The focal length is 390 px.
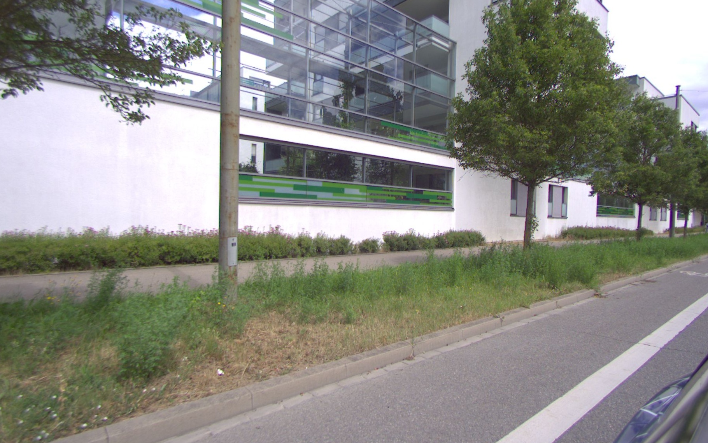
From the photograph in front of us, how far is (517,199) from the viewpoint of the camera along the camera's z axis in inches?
969

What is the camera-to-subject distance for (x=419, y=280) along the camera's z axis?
26.3 ft

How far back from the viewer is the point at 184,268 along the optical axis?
30.5 feet

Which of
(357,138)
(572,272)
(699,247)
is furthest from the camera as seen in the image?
(699,247)

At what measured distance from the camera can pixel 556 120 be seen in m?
9.00

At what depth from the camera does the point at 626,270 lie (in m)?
11.0

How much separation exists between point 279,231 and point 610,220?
35376mm

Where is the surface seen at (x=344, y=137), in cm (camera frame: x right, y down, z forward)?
(-37, -316, 1512)

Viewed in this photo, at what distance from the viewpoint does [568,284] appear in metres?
8.35

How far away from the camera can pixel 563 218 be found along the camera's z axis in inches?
1159

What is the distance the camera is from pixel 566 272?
811 centimetres

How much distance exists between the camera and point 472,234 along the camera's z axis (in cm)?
1883

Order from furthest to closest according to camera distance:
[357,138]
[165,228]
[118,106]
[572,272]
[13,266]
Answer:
[357,138] → [165,228] → [572,272] → [13,266] → [118,106]

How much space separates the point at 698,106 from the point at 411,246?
4785cm

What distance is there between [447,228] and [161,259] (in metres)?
13.9

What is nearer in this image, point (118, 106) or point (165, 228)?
point (118, 106)

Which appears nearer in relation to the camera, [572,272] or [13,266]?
[13,266]

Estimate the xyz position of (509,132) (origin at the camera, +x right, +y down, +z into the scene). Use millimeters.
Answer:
(3579, -1979, 8992)

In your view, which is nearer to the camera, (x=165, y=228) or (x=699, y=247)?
(x=165, y=228)

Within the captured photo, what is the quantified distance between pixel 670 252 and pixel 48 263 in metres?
20.7

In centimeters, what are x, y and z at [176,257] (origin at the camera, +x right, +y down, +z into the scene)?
(-452, 88, 971)

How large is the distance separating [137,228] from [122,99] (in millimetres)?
6588

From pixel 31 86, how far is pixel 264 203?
8.72 metres
